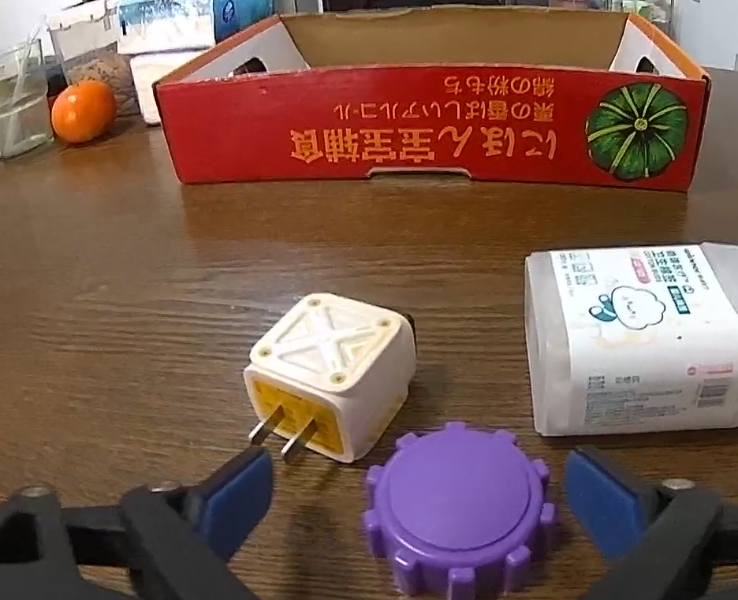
Operator: Relative to the camera, is the point at column 475, row 479 nearer than the point at column 389, row 223? Answer yes or no.
Robot: yes
Operator: Camera-wise, the point at column 259, row 309 or the point at column 501, row 196, which is closer?
Robot: The point at column 259, row 309.
Operator: The point at column 18, row 334 and the point at column 475, row 479: distance? Round it.
Robot: The distance is about 24 cm.
Operator: what depth is the point at column 582, row 50 at
Round it.
Robot: Somewhere near 47 cm.
Operator: I need the depth offset of the point at column 322, row 133 relative to the point at column 18, row 334, please. Round it.
Robot: 7 cm behind.
